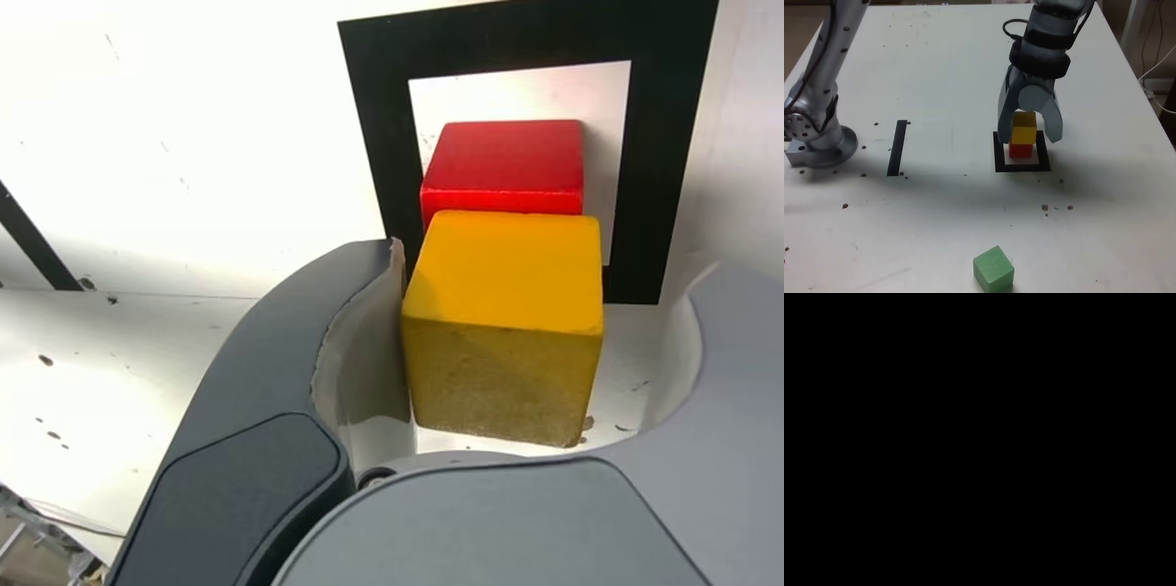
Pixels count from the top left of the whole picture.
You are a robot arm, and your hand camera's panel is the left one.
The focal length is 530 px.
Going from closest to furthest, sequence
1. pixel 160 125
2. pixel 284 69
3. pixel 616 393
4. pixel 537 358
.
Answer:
pixel 537 358, pixel 284 69, pixel 160 125, pixel 616 393

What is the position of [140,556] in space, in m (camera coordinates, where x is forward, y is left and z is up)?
(0.061, 0.029, -0.031)

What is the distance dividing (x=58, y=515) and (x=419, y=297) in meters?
0.63

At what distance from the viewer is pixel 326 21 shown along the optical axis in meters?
0.15

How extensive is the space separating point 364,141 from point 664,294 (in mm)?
118

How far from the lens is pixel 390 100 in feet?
0.53

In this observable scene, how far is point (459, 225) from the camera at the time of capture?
127 mm

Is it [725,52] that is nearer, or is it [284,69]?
[725,52]

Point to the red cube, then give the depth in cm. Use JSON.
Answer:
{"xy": [503, 171], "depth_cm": 13.6}

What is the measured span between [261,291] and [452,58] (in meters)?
0.13

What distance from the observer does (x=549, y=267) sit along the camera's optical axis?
111mm

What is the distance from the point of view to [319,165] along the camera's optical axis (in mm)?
184

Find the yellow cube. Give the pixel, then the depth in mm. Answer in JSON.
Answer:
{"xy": [509, 313], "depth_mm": 104}

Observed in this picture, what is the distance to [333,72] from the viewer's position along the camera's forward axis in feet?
0.53

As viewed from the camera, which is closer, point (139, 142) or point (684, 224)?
point (684, 224)

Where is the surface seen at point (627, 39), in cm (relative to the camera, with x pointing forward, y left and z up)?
(13.5, -6.1, 6.6)

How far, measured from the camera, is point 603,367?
0.22 meters

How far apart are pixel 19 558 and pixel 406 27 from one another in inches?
161.92

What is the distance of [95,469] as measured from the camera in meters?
0.45
